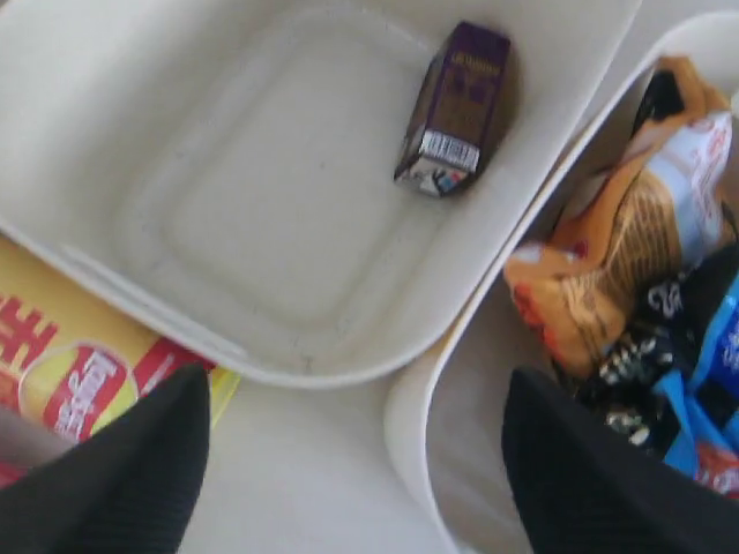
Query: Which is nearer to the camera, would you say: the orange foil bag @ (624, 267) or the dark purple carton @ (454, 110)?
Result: orange foil bag
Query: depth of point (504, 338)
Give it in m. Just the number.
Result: 0.32
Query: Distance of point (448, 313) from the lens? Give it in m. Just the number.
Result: 0.17
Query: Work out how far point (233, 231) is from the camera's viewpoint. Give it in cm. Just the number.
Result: 31
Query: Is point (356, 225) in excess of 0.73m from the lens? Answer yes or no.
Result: no
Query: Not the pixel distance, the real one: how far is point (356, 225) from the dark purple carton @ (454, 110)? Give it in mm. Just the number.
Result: 81
